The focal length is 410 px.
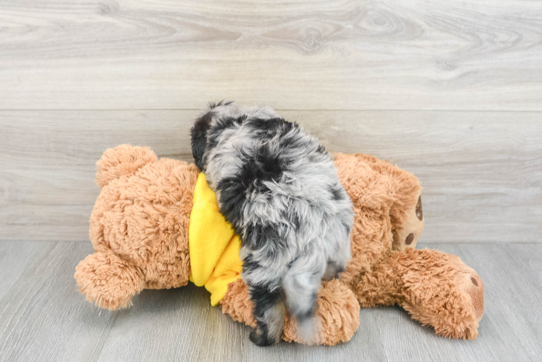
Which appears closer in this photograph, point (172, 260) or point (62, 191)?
point (172, 260)

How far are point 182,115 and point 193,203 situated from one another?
259mm

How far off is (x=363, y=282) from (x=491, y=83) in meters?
0.53

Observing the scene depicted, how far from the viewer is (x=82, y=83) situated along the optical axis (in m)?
0.90

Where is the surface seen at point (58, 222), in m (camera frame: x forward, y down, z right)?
(1.03, 0.10, -0.53)

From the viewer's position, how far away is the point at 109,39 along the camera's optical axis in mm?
874

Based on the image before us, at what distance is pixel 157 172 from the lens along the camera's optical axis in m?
0.79

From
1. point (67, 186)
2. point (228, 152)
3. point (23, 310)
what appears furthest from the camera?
point (67, 186)

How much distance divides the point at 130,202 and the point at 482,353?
26.9 inches

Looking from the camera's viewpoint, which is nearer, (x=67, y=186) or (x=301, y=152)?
(x=301, y=152)

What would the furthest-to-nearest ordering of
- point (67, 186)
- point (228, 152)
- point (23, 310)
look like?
point (67, 186), point (23, 310), point (228, 152)

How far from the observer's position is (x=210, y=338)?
738 millimetres

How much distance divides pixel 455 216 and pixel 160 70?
0.78 m

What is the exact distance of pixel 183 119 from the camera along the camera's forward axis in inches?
36.3

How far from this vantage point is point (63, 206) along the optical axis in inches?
39.8

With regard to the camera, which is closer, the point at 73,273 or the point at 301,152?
the point at 301,152

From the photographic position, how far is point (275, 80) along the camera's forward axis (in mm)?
896

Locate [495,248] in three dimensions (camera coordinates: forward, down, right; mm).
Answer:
(1023, 169, 567)

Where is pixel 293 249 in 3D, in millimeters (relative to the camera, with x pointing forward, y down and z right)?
(616, 103, 34)

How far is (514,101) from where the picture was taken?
3.01 ft

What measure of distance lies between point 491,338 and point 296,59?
668 mm

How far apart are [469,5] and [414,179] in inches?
15.1

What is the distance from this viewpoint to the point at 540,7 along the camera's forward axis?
0.86 meters
